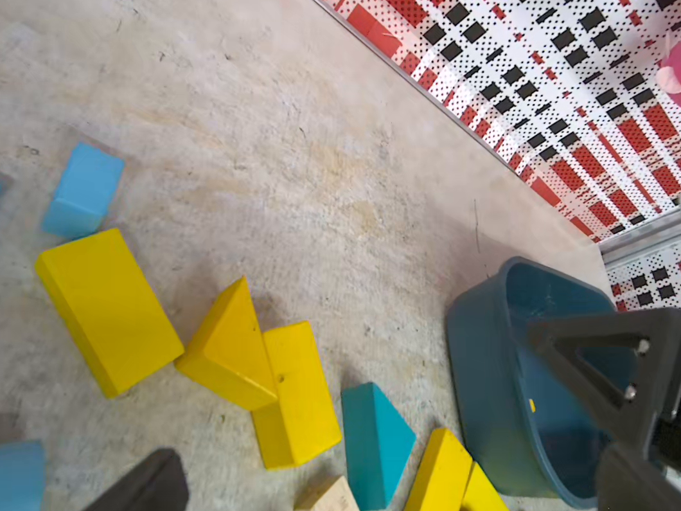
Query: If this photo were flipped top-to-bottom, would the light-blue block at (x=380, y=439) appear to the left or right of the chunky yellow block at (x=106, y=302)?
Result: right
Query: Suppose the light-blue block at (x=380, y=439) is moved to where the chunky yellow block at (x=106, y=302) now sits. Which way does it go in the image, left or right?
Result: left
Query: With y growing downward, would a filter keeping objects whose y is smaller than the y of the chunky yellow block at (x=106, y=302) keep the light-blue block at (x=380, y=439)?
Result: no
Query: Sorting by position in the frame with the highest in the image listed first, which of the chunky yellow block at (x=106, y=302) or the light-blue block at (x=380, y=439) comes first?
Result: the chunky yellow block
